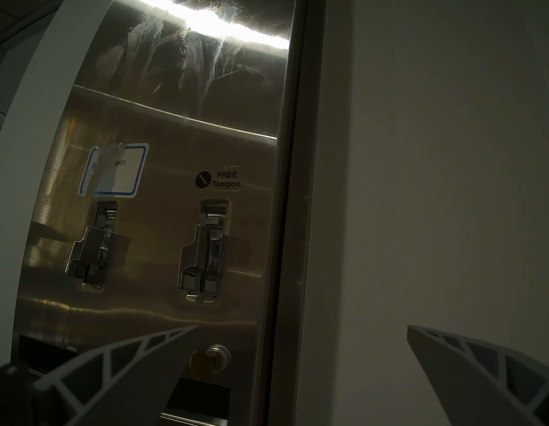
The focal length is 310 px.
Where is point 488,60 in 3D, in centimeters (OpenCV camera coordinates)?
(23.4, -17.6, 30.4)

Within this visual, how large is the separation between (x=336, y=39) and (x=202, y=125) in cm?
19.9

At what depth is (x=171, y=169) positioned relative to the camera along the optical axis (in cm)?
30.1

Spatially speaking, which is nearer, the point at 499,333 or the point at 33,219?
the point at 499,333

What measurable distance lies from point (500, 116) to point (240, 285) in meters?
0.305

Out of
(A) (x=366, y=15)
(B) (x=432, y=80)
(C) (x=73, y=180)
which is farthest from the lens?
(A) (x=366, y=15)

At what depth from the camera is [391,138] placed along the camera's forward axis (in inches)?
12.06

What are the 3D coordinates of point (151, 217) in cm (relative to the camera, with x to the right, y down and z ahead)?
(-11.6, 0.3, 29.1)

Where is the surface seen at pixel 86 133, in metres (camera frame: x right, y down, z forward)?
(-0.220, -0.096, 0.357)

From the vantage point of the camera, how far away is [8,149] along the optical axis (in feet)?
1.686

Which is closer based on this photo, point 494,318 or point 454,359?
point 454,359

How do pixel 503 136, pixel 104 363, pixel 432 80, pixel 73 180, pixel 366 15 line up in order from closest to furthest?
pixel 104 363 → pixel 503 136 → pixel 432 80 → pixel 73 180 → pixel 366 15

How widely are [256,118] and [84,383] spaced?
0.843 ft

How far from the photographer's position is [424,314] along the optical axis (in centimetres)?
24.5

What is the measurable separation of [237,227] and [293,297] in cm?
8.4

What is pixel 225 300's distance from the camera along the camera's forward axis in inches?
9.63

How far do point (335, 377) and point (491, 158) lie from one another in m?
0.255

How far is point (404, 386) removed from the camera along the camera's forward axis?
231mm

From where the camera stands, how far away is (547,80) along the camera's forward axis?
27.8cm

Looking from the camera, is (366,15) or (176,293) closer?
(176,293)

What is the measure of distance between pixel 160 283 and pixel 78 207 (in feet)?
0.467

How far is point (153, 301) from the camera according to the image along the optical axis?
0.264m

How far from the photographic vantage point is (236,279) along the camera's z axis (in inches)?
9.75
